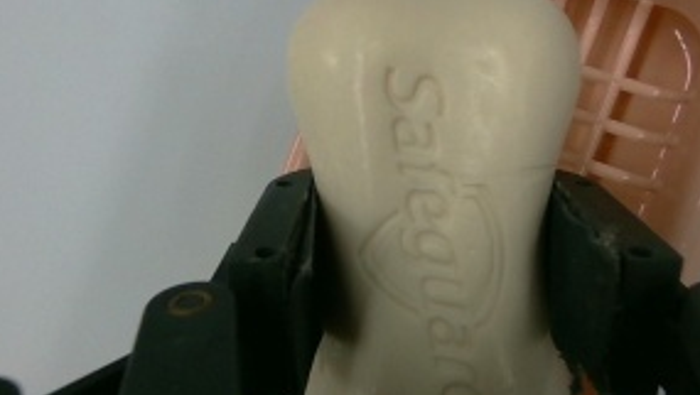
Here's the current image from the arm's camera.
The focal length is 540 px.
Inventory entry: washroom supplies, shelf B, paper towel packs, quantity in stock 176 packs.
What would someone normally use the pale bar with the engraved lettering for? Washing hands and body
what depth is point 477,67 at 0.076 m
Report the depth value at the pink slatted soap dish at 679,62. 0.114 m
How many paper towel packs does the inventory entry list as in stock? The entry lists 176 packs in stock.
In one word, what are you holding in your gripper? Soap
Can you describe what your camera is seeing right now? A cream-coloured bar of Safeguard soap is between two black gripper fingers, with a pink slatted dish behind it and a pale surface to the left.
